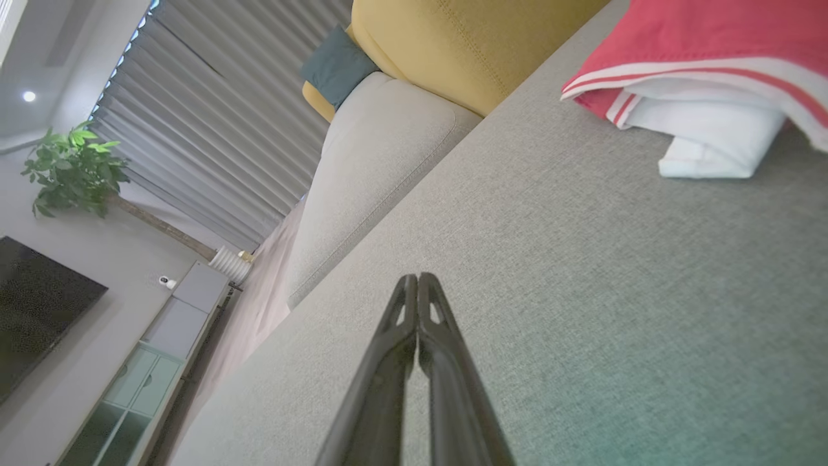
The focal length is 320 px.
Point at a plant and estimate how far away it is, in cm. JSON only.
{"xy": [71, 167], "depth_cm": 247.1}
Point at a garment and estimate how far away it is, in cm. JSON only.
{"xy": [706, 71], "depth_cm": 12.6}
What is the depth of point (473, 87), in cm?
52.5
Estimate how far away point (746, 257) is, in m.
0.11
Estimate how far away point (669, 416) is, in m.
0.11
